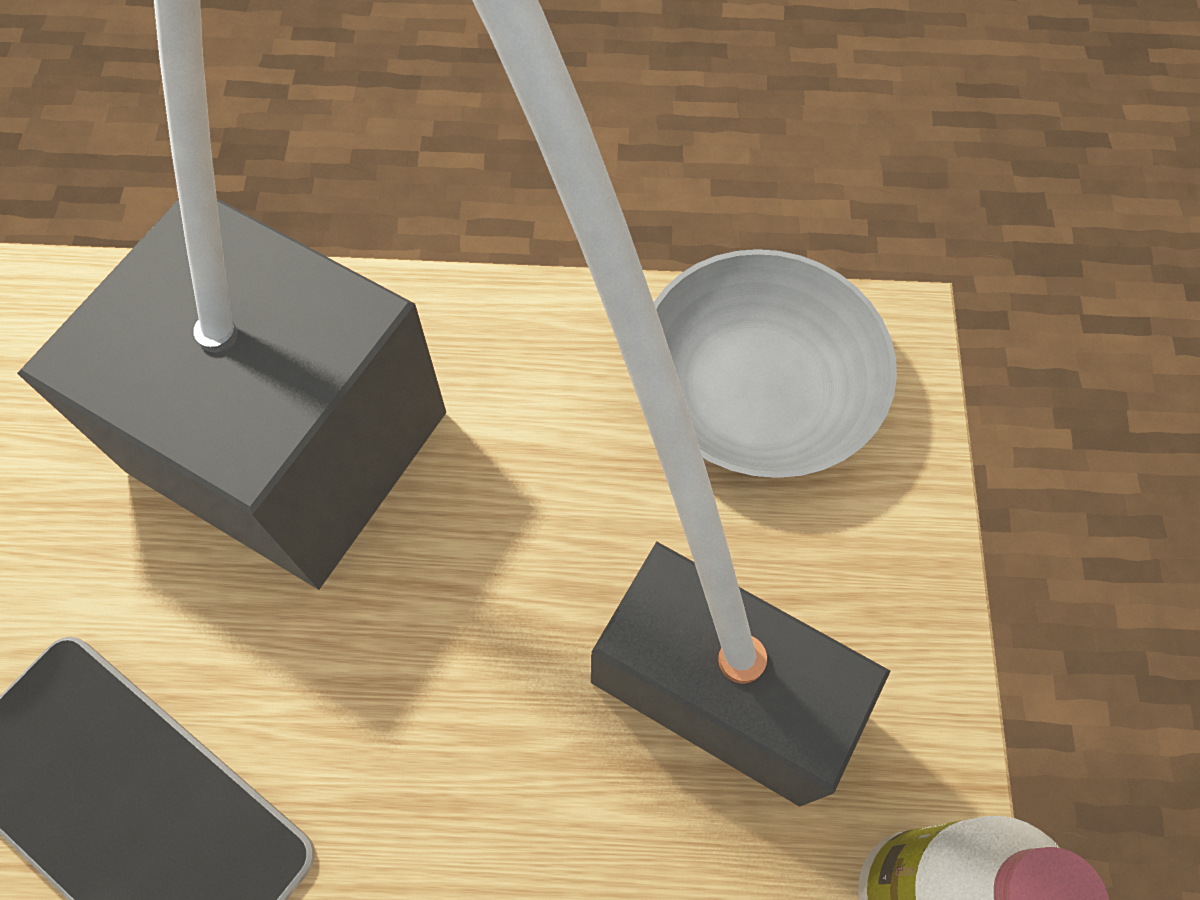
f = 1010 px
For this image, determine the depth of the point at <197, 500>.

Approximately 434 mm.

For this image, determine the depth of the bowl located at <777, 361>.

Approximately 524 mm.

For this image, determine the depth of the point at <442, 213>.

Approximately 1439 mm.

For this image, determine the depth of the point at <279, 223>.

Approximately 1428 mm.

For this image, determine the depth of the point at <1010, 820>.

Approximately 348 mm.

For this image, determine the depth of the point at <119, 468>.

Approximately 500 mm.

